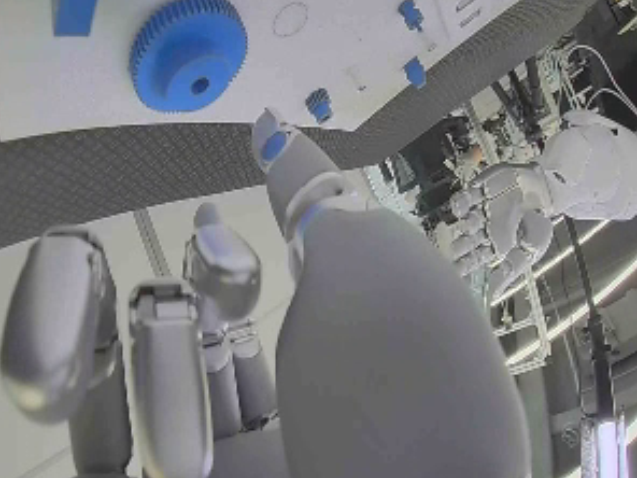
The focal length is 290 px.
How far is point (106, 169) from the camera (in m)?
0.193
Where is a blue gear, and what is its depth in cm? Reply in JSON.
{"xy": [190, 52], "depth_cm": 11.3}
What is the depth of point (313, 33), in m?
0.172
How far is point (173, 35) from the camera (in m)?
0.107
